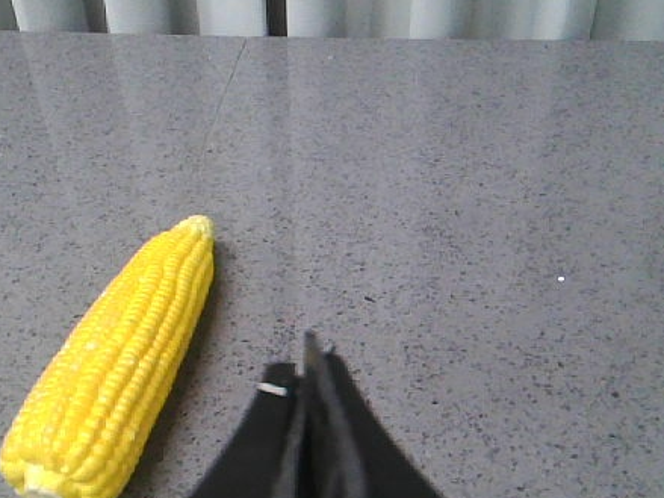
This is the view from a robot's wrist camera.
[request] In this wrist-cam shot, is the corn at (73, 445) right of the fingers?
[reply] No
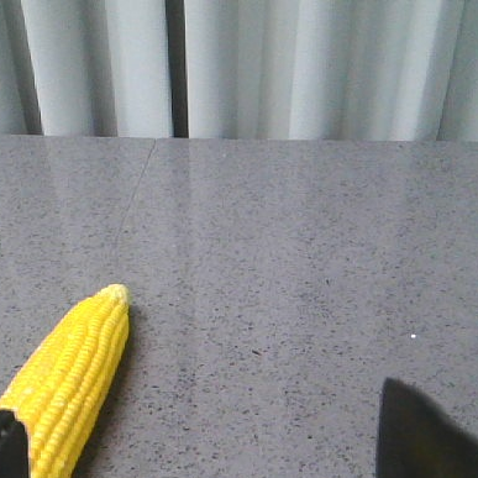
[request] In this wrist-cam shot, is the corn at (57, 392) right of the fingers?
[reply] No
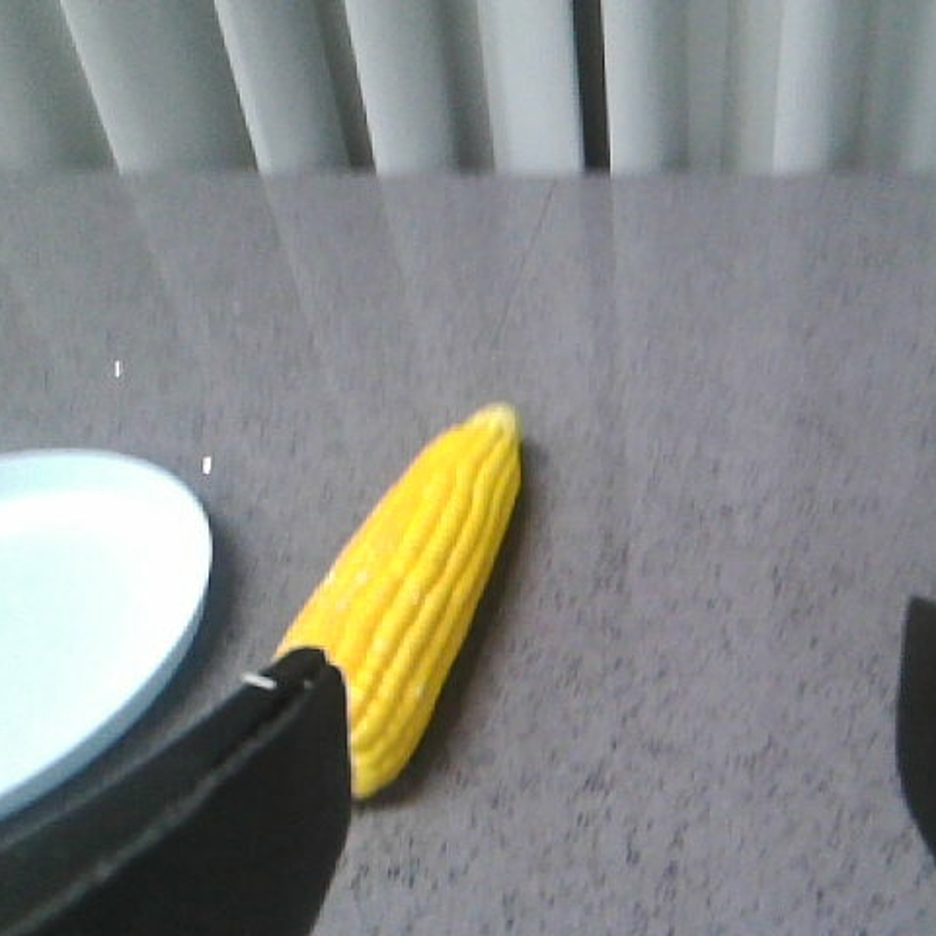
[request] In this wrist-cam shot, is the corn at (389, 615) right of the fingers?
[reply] No
